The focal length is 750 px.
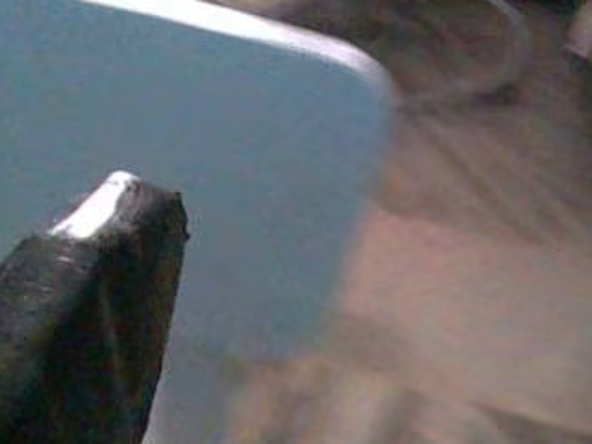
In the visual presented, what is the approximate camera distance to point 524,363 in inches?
37.43

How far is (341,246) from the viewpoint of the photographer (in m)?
0.369

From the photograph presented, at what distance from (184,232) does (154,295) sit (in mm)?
14

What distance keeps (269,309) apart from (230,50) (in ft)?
0.467

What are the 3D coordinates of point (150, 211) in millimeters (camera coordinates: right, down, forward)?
(-17, -1, 89)

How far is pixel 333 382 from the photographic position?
93.4cm

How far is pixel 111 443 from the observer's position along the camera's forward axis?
0.082m

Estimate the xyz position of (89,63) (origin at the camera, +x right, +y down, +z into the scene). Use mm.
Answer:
(-94, -73, 351)

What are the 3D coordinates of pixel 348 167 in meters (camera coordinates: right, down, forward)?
(0.025, -0.026, 0.345)

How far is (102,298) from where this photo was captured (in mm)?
76

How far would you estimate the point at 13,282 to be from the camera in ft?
0.236

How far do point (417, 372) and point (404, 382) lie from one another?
0.069ft

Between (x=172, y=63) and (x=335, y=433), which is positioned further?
(x=335, y=433)

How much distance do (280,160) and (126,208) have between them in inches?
10.49

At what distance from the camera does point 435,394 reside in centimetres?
92.4

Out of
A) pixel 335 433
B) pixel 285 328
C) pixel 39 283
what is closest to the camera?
pixel 39 283

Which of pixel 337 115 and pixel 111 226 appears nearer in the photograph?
pixel 111 226

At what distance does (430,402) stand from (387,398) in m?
0.052

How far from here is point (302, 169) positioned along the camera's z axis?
0.351 m

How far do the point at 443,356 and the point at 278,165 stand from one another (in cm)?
66.5

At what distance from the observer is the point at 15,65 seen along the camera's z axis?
14.26 inches

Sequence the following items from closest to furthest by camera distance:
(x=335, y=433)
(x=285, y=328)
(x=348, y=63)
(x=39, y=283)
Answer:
(x=39, y=283)
(x=348, y=63)
(x=285, y=328)
(x=335, y=433)

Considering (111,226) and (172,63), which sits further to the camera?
(172,63)
